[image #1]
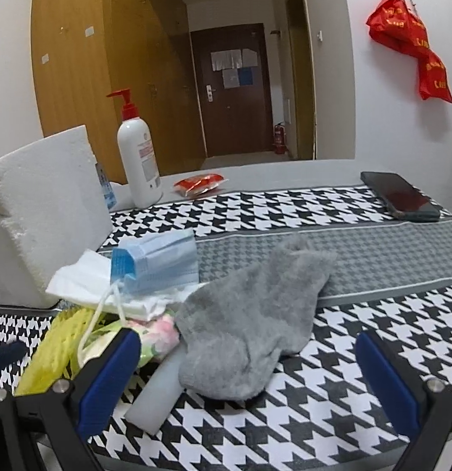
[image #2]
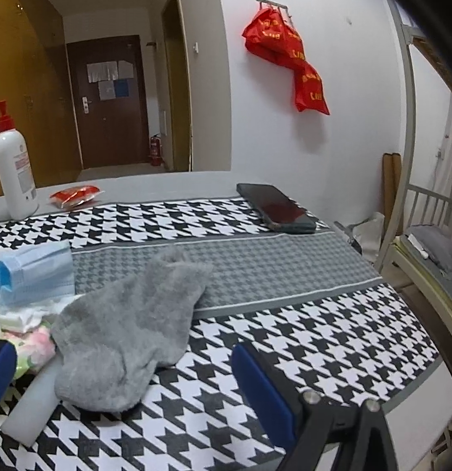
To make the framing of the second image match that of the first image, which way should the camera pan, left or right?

left

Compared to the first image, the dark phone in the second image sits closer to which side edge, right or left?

left

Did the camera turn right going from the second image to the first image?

no

